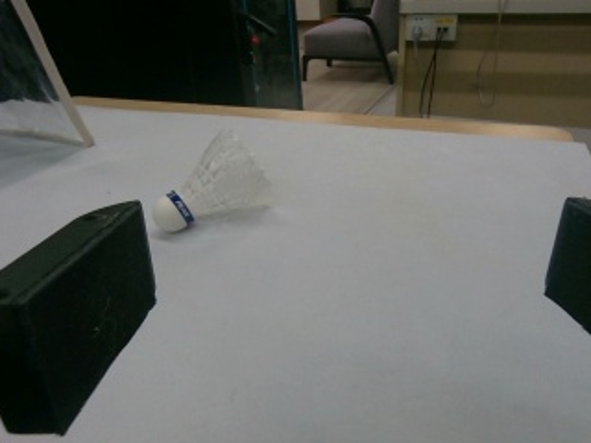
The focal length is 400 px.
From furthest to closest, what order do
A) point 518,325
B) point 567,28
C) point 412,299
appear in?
point 567,28 → point 412,299 → point 518,325

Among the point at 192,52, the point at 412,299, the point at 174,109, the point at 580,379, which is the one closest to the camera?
the point at 580,379

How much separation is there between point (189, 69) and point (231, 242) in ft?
4.738

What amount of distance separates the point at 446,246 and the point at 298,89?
2127mm

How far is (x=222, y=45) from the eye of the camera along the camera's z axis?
156.3 centimetres

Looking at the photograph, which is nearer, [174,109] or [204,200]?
[204,200]

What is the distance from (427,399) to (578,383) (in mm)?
64

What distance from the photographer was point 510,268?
22.4 centimetres

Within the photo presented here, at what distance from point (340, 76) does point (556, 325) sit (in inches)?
146.05

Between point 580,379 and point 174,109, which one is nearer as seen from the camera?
point 580,379

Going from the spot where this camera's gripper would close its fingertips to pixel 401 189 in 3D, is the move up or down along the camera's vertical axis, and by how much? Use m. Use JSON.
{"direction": "up", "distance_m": 0.032}

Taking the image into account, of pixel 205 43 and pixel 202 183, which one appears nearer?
pixel 202 183

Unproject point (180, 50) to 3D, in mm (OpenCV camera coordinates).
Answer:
(-421, -629, 1501)

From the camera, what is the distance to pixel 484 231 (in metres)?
0.256

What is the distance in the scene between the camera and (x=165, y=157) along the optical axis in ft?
1.353

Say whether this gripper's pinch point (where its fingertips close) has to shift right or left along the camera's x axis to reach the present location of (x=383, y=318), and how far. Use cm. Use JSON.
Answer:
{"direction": "right", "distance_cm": 2.9}

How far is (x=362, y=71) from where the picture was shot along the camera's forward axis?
3.744 metres

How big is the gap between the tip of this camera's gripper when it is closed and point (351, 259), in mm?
137

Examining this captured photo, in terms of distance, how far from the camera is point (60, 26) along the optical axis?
1285 millimetres

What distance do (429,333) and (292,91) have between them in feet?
6.953

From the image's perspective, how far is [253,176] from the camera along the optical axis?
0.949 feet

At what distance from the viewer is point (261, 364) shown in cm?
18.7

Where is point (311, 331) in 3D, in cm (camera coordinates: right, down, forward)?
(0.8, 5.5, 20.1)

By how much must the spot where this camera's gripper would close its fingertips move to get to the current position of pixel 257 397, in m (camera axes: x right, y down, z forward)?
(-0.032, 0.069, 0.061)

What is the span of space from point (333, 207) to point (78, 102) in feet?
1.991

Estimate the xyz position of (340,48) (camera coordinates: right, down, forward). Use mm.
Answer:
(362, -1366, 3149)

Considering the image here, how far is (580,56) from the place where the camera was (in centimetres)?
116.8
